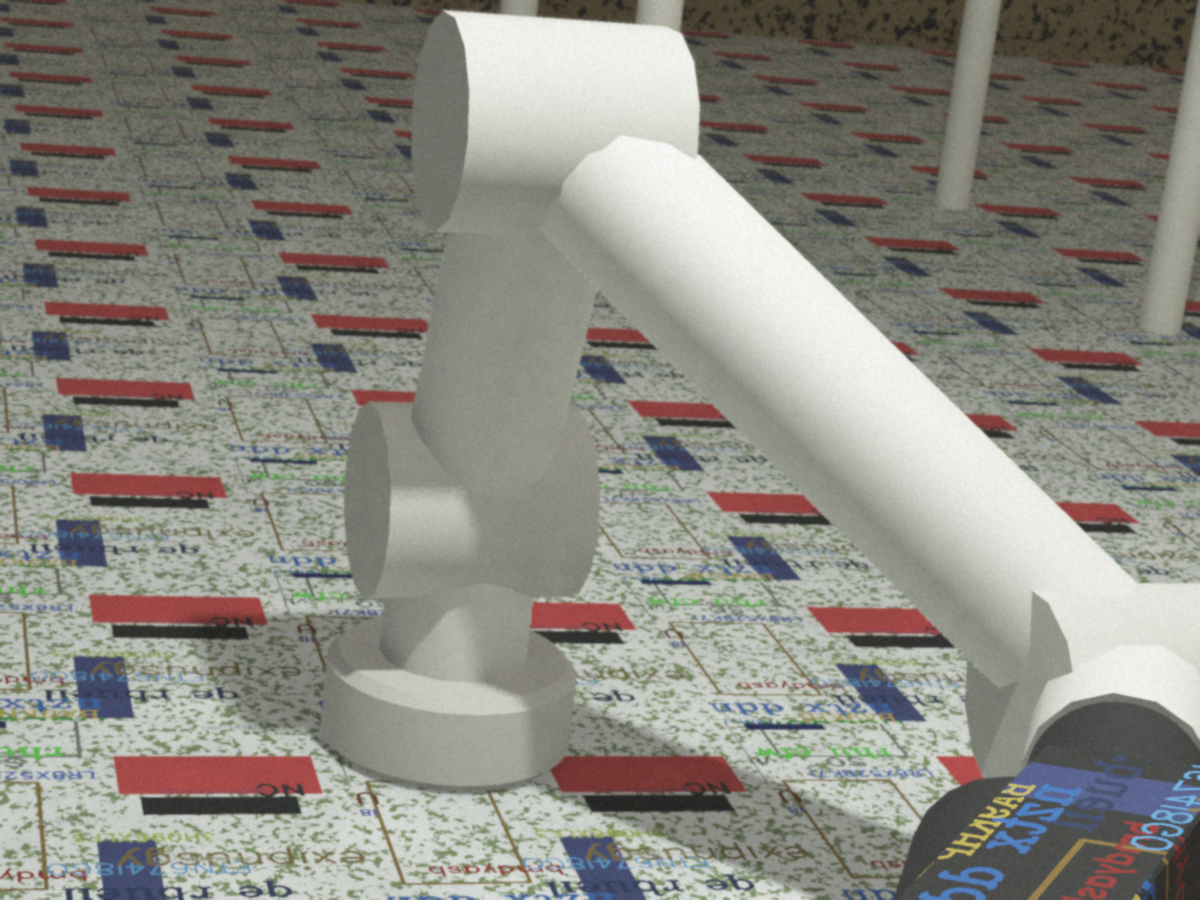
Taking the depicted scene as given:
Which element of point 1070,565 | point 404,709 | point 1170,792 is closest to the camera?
point 1170,792

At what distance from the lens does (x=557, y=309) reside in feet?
2.659

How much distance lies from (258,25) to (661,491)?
147.3 centimetres

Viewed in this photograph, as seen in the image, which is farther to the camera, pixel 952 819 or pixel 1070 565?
pixel 1070 565

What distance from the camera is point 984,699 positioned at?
764 millimetres

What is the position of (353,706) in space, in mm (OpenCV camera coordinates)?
(-87, 90, 872)

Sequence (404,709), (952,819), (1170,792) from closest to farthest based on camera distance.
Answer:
1. (1170,792)
2. (952,819)
3. (404,709)

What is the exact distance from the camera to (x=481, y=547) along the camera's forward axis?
853 millimetres

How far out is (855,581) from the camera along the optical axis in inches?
44.54

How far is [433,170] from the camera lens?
0.792 meters

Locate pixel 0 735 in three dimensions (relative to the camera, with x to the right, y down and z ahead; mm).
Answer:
(-211, 100, 873)

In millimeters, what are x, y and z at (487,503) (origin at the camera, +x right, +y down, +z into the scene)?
(-38, 18, 850)

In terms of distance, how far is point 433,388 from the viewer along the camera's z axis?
83.7 cm

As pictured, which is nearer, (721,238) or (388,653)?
(721,238)

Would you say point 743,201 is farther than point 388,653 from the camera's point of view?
No

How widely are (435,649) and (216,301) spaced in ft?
2.132

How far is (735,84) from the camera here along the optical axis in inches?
100.69

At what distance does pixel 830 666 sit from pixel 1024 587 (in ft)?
0.970

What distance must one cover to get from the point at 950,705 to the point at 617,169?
33.0cm

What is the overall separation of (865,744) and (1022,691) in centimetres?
21.7

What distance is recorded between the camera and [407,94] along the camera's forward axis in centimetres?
226.6

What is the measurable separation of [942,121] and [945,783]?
1.630m

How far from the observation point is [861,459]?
74.9 centimetres
